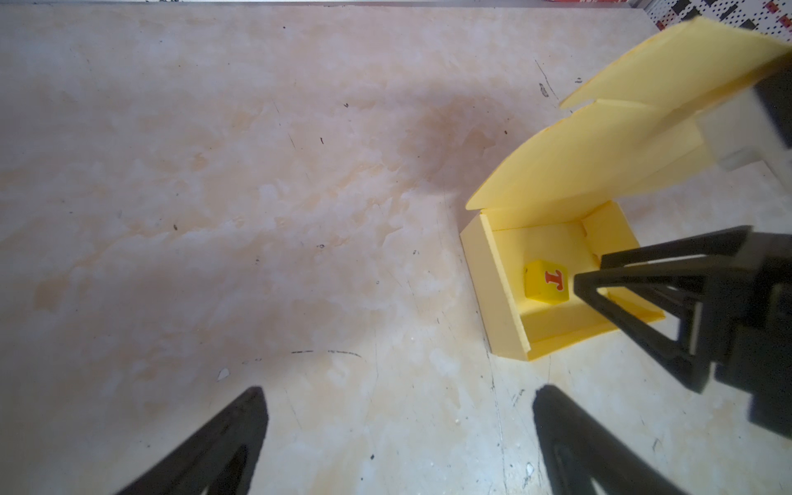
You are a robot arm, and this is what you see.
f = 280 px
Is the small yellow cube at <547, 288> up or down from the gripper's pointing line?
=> Down.
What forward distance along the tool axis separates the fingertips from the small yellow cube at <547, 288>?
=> 5.2 in.
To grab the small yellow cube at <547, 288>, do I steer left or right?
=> Right.
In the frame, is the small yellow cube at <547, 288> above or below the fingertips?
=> Above.
